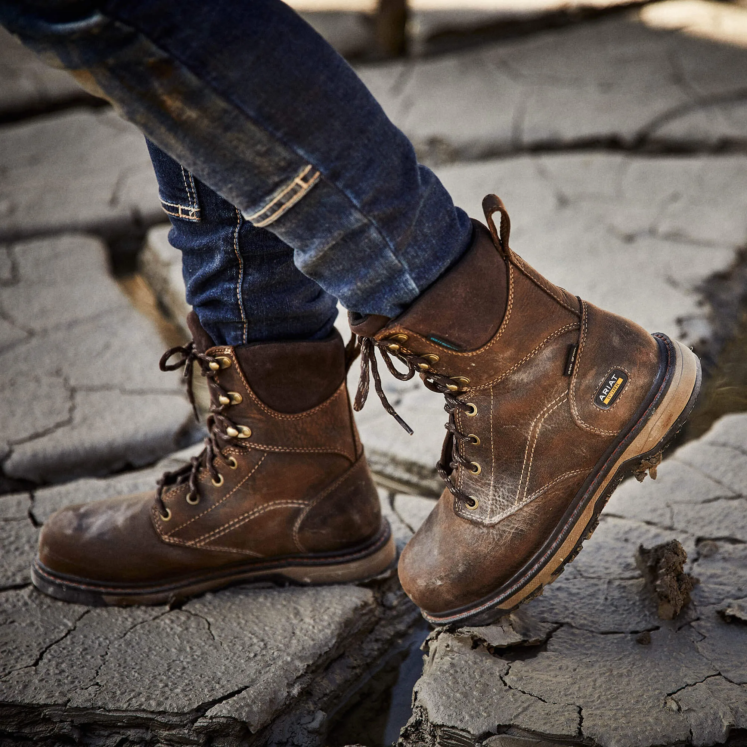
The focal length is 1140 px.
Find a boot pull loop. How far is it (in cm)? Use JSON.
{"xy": [505, 222], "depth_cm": 83.9}
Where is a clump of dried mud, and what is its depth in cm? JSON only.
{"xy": [667, 576], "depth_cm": 95.7}
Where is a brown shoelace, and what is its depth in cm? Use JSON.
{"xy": [212, 423], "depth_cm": 98.6}
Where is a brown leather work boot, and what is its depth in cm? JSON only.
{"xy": [524, 422], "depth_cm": 89.0}
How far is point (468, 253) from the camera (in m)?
0.835
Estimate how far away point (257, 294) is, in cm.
91.5
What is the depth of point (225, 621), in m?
0.996
